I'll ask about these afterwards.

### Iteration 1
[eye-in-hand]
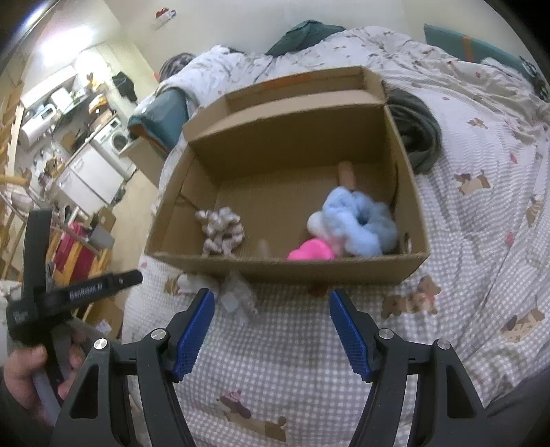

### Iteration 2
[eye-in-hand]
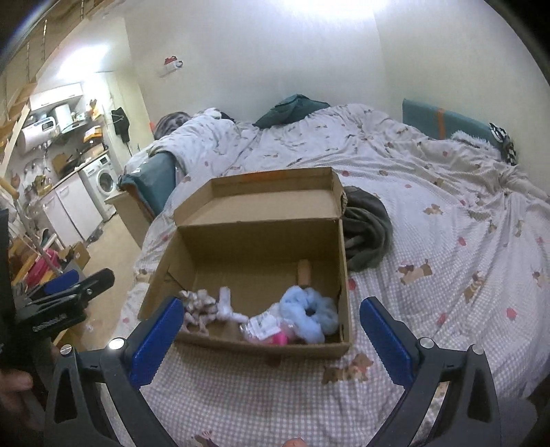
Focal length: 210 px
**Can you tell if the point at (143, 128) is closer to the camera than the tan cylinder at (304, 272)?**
no

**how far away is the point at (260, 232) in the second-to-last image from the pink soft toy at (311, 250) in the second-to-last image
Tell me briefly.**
approx 97 millimetres

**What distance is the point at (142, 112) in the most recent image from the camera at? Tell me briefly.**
About 2725 millimetres from the camera.

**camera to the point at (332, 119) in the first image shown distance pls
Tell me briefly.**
I'd say 222 millimetres.

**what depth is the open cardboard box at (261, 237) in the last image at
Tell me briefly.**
Maybe 353 millimetres.

